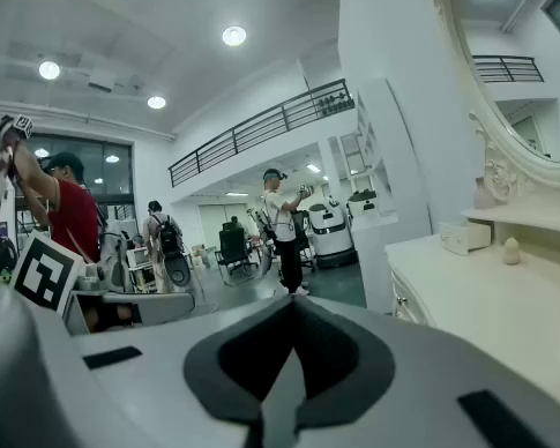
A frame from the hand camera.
Question: the depth at the spot at pixel (273, 277) (m)? Roughly is fine. Answer in JSON.
Answer: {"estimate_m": 2.9}

Question: From the camera, how far is the spot at pixel (223, 252) (m)? Roughly is fine. Answer in JSON.
Answer: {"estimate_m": 3.0}

Question: How much distance separates the camera from the spot at pixel (365, 254) (m)? Roughly is fine. Answer in JSON.
Answer: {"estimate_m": 1.2}

Question: Out of the spot at pixel (230, 60) and the spot at pixel (397, 222), which one is the farther away? Answer in JSON.
Answer: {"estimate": "spot at pixel (230, 60)"}

Question: How far away does the spot at pixel (139, 150) sit from the point where this was shot (m)? Roughly is fine. Answer in JSON.
Answer: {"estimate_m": 4.0}

Question: Check whether the distance from the camera to the spot at pixel (296, 96) is below 7m. Answer in JSON.
Answer: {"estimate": true}

Question: From the spot at pixel (365, 254), how far is the spot at pixel (273, 277) (m)? Roughly is fine. Answer in JSON.
Answer: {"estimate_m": 2.0}

